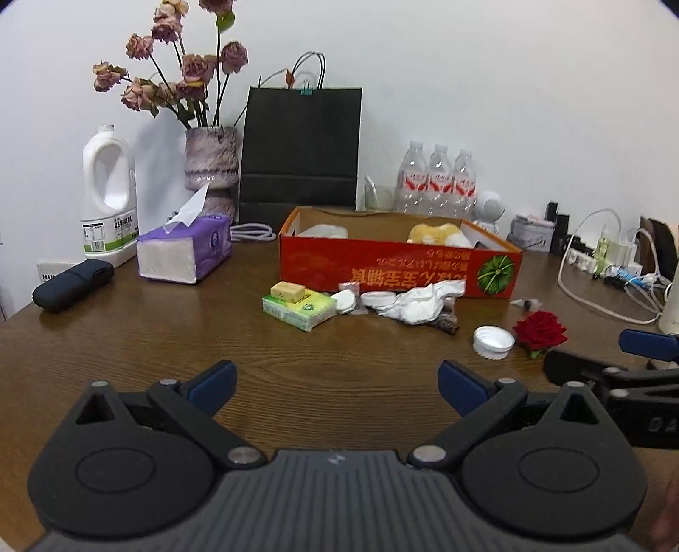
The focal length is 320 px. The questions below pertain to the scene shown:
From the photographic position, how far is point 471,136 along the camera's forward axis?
27.24 inches

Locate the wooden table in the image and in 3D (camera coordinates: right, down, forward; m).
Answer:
(170, 348), at (-0.157, 0.059, 0.264)

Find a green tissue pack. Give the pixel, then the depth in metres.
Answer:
(299, 309), 0.315 metres

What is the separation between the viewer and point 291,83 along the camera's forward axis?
0.603m

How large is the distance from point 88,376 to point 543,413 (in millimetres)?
315

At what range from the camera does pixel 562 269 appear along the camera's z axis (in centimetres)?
57.9

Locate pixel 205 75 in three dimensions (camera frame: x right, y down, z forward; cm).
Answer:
(-26.2, -41.5, 48.8)

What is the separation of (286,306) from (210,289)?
0.132 metres

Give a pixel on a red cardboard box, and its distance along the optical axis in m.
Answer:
(399,268), 0.385 m

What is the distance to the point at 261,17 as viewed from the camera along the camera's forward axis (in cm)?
57.8

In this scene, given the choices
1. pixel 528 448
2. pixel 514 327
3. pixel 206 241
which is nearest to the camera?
pixel 528 448

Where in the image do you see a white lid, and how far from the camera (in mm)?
(493,342), 277 mm

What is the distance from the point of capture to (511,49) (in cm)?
58.4

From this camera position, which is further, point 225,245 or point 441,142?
point 441,142

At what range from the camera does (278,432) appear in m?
0.192

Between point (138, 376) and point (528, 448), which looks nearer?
point (528, 448)

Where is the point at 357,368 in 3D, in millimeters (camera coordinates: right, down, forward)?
(17, 70, 263)

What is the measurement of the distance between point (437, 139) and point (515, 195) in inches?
10.59

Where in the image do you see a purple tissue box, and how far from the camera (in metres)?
(185, 251), 0.376 metres

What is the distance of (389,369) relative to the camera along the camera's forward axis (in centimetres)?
26.4

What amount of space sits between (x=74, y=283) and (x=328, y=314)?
34.3cm

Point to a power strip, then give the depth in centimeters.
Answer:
[584, 262], 59.6 centimeters

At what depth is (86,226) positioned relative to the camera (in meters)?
0.387
